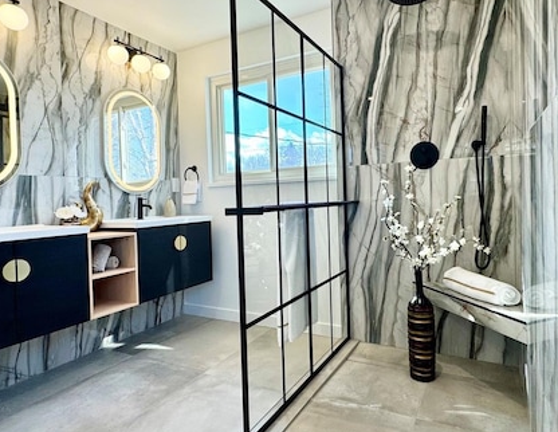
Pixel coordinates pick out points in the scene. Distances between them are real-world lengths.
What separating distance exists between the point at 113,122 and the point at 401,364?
2836 mm

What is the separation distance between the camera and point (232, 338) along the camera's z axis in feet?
9.52

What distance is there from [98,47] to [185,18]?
0.74 metres

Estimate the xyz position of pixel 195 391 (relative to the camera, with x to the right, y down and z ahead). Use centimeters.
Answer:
(-48, 102, 212)

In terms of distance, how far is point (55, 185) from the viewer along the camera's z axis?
2.55m

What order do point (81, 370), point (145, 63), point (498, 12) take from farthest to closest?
point (145, 63)
point (81, 370)
point (498, 12)

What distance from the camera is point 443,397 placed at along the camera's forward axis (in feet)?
6.14

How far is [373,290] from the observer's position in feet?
8.41

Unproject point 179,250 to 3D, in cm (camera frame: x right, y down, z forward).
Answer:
(-81, 27, 294)

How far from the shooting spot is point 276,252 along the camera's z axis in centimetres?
191

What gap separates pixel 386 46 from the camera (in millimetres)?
2423

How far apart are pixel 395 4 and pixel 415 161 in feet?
3.66

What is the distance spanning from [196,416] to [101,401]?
614 millimetres

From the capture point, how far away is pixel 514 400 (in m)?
1.82

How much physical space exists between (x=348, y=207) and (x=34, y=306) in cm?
204

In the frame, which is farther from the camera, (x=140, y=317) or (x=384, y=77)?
(x=140, y=317)

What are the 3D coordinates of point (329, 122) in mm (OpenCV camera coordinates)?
(381, -694, 2558)

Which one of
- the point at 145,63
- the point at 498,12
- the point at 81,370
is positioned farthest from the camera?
the point at 145,63

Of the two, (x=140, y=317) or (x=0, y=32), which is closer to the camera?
(x=0, y=32)

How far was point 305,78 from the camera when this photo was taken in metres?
2.24

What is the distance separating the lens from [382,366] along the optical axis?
2.24 m

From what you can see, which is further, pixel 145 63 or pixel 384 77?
pixel 145 63

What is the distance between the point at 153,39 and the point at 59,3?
2.58 feet
